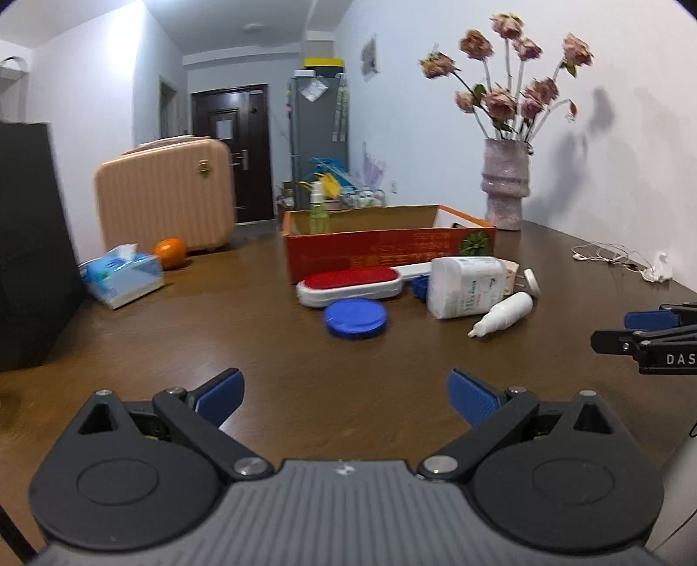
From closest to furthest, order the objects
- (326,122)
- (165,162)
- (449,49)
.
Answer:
(165,162) < (449,49) < (326,122)

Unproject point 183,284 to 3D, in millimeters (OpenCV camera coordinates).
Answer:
(-264, -10, 480)

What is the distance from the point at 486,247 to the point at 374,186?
6.966ft

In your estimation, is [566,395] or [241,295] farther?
[241,295]

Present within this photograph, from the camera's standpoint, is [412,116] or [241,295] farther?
[412,116]

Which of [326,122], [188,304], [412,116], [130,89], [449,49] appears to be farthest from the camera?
[326,122]

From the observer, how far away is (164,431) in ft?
0.253

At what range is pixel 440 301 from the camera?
0.349 meters

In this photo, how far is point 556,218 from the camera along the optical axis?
81.7 cm

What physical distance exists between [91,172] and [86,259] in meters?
0.820

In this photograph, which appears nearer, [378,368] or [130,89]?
[378,368]

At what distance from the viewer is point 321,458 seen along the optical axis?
0.626ft

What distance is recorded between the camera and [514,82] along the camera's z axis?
2.710ft

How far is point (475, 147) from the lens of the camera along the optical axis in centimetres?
117.5

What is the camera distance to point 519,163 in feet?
2.276

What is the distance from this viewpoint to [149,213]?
563 mm

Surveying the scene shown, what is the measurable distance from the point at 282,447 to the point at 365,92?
2753mm

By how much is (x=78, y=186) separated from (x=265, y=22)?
2.790 metres

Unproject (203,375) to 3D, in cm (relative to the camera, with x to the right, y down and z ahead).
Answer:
(-13.1, 7.8, 26.9)

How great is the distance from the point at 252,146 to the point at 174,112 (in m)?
1.373

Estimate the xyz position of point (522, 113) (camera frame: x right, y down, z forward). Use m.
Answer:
(0.419, -0.421, 0.611)

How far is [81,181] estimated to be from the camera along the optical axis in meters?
2.062

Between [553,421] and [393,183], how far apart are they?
7.182ft
